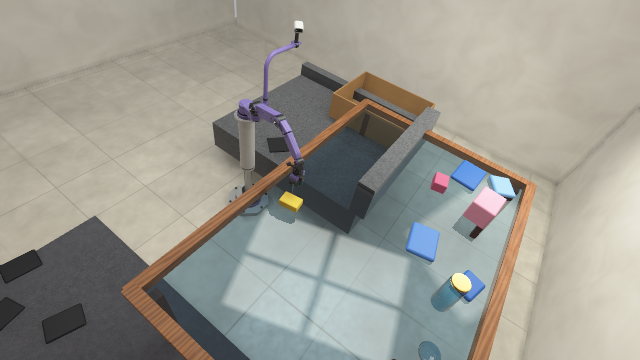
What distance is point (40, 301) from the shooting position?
6.929 ft

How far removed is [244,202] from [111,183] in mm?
1661

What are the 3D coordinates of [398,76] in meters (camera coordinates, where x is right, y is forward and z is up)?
(1.045, 4.197, 1.377)

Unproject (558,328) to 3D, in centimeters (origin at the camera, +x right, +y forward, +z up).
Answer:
(161.9, 214.1, -100.8)

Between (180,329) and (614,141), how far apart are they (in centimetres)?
396.0

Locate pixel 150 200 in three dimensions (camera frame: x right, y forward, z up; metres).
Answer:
(-1.500, 2.790, -0.181)

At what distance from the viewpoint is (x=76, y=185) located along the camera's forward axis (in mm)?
2782

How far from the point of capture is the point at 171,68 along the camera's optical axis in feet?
13.941

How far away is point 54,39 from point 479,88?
4.881 m

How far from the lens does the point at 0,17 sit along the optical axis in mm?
3101

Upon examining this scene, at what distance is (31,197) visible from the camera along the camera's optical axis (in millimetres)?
2637

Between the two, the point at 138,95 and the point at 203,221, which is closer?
the point at 203,221

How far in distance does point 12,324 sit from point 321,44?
438.0cm

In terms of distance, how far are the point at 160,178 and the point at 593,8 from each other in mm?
4204

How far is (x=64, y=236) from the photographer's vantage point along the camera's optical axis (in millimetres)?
2440

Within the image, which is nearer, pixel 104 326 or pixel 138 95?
pixel 104 326

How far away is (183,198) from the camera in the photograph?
2856mm

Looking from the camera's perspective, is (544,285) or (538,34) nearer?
(544,285)

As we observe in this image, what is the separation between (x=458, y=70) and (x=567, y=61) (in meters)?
1.020

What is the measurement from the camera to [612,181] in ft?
8.608

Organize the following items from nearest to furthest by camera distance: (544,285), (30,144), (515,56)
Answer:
(544,285) < (30,144) < (515,56)

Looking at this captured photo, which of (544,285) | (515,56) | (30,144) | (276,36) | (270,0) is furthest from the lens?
(276,36)

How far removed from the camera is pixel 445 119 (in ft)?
13.588
